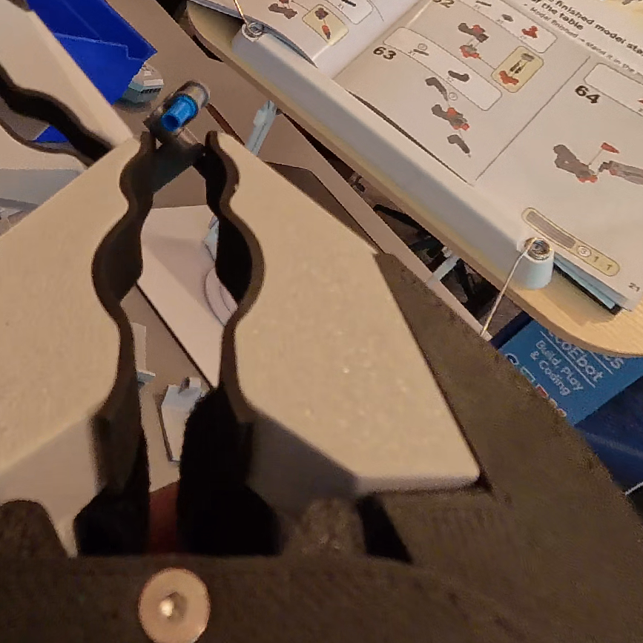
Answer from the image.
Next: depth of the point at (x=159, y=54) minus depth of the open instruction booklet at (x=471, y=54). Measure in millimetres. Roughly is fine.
Around 387 mm
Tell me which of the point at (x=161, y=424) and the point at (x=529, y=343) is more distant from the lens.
The point at (x=529, y=343)
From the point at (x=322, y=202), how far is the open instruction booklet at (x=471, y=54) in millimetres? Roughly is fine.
Around 356 mm
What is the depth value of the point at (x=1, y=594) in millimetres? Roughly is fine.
Around 51 mm
